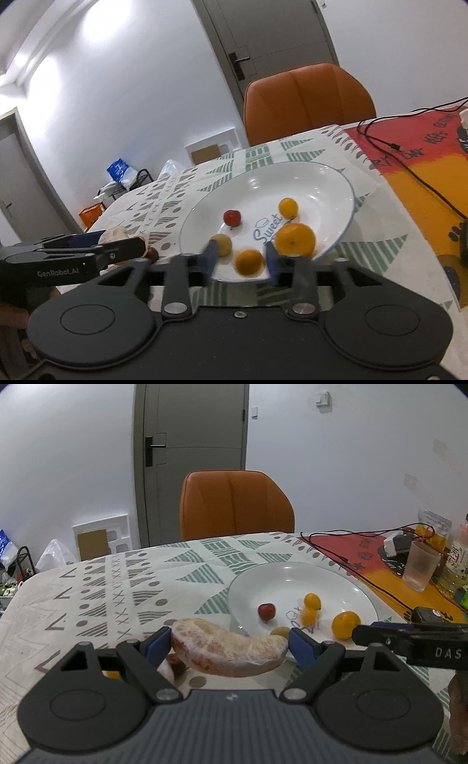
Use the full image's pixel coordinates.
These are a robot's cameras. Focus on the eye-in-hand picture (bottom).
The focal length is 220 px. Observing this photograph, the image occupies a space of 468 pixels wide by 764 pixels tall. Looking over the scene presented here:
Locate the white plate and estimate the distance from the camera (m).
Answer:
(292,571), 0.340 m

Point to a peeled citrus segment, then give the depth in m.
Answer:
(228,654), 0.118 m

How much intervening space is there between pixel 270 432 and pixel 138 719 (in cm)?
159.9

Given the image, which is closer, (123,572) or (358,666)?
(358,666)

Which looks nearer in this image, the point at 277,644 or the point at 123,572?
the point at 277,644

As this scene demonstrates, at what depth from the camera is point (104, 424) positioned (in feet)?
3.352

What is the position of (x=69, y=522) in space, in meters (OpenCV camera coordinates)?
(-1.201, -0.422, 1.239)

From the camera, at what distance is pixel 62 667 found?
0.065 meters

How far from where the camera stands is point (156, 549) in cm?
46.0

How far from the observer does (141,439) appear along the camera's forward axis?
1.195 meters

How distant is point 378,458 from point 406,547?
43.7 centimetres

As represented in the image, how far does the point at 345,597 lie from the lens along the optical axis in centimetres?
29.7

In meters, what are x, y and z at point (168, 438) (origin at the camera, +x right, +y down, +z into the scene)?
(-0.453, -1.008, 1.275)

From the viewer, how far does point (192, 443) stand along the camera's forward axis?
136.2 cm

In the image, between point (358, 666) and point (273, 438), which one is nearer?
point (358, 666)

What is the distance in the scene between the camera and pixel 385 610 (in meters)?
0.285

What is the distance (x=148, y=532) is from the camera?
1.562 meters

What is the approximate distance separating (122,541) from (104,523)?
0.200m

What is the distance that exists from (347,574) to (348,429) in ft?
2.693
